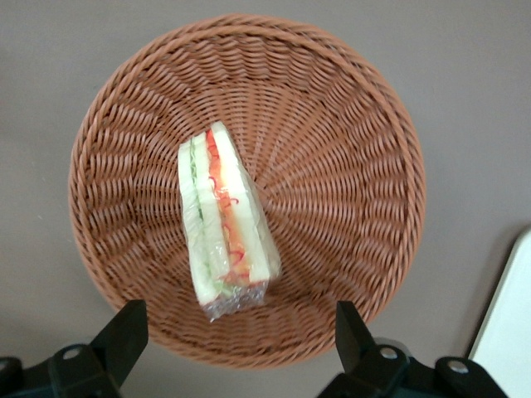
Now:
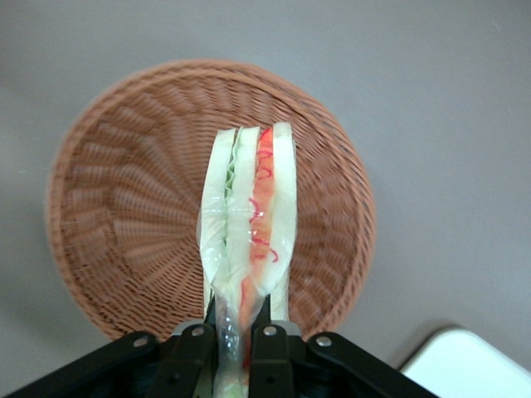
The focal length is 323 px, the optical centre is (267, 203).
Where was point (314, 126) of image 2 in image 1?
[318, 51]
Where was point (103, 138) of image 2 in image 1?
[107, 146]
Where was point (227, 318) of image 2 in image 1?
moved
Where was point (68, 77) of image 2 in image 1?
[57, 106]
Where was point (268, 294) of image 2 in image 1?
moved
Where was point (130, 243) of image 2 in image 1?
[169, 251]
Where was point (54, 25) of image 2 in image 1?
[28, 59]
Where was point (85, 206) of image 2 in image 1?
[111, 224]
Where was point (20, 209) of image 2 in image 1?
[49, 257]
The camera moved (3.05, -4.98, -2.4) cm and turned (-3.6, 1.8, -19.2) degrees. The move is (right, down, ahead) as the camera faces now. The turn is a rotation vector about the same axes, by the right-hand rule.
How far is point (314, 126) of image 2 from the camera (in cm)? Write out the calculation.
In image 1: (318, 51)
Lens distortion: small
Without the rotation = (318, 51) rotated by (3.6, -1.8, 19.2) degrees = (361, 51)
Shift in y = 51 − 126 = -75 px
Pixels from centre = 51 − 203 = -152 px
Depth = (focal length × move down − pixels from centre × move ahead) / shift = (323 × (-4.98) − (-152) × (-2.4)) / (-75) = (-1608.54 − 364.8) / (-75) = -1973.34 / (-75) = 26.3 cm
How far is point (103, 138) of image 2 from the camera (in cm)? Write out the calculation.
In image 1: (107, 146)
Lens distortion: small
Without the rotation = (107, 146) rotated by (3.6, -1.8, 19.2) degrees = (123, 71)
Shift in y = 71 − 138 = -67 px
Pixels from centre = 71 − 203 = -132 px
Depth = (focal length × move down − pixels from centre × move ahead) / shift = (323 × (-4.98) − (-132) × (-2.4)) / (-67) = (-1608.54 − 316.8) / (-67) = -1925.34 / (-67) = 28.7 cm
